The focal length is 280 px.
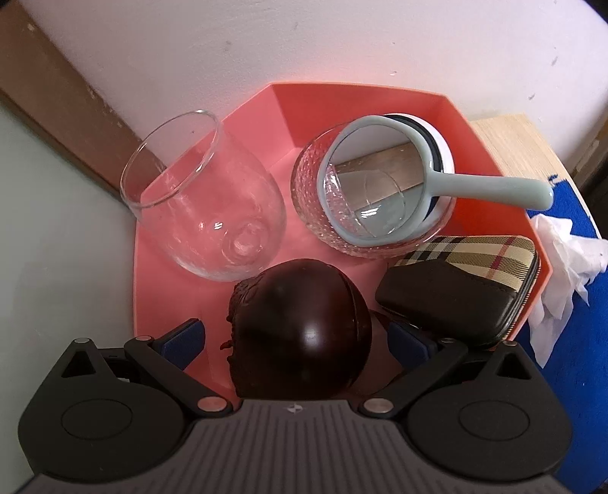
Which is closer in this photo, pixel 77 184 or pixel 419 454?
pixel 419 454

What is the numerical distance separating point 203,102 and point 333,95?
122 mm

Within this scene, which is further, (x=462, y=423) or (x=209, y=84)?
(x=209, y=84)

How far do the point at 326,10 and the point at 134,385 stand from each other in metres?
0.265

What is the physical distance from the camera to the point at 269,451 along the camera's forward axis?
0.046 meters

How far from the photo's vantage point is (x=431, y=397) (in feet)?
0.195

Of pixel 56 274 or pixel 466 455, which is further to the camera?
pixel 56 274

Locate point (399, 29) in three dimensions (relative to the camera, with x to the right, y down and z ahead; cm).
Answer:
(9.3, -20.5, 18.6)

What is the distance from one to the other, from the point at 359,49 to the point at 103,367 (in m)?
0.285

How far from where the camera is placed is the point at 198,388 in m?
0.066

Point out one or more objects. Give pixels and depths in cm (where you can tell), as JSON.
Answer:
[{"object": "dimpled glass bowl", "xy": [312, 198]}, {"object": "pale mirror", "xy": [380, 175]}, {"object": "clear glass", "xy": [205, 201]}, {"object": "plaid case", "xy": [467, 281]}, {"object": "dark ball", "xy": [300, 331]}, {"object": "pink tray", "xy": [380, 103], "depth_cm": 19.7}]

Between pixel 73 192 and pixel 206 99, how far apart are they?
145 millimetres

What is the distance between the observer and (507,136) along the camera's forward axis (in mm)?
238

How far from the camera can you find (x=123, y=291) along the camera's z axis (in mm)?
191

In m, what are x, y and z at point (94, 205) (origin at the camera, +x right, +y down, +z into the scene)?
(-0.160, -0.039, 0.181)

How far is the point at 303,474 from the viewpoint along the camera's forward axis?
0.131 ft

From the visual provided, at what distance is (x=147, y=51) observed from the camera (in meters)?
0.166

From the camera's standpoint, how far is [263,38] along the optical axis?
18.5cm
